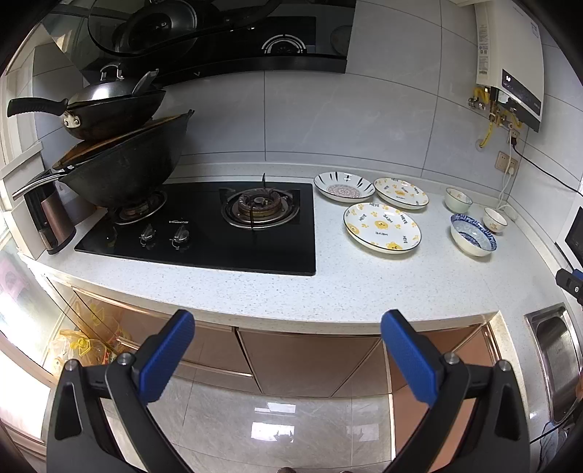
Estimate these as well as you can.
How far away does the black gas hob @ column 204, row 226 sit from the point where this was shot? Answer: 523 millimetres
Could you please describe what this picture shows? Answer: It shows a wide-angle view of a kitchen counter with a cooker, stacked pans, and several plates and bowls, with gripper jaws at the bottom edge.
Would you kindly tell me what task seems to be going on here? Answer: Possibly handling or tidying dishes
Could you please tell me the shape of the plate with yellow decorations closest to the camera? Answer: Round
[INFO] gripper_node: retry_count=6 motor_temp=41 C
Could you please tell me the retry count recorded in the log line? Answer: 6
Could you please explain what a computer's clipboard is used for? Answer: It temporarily holds copied or cut data so that it can be pasted elsewhere.
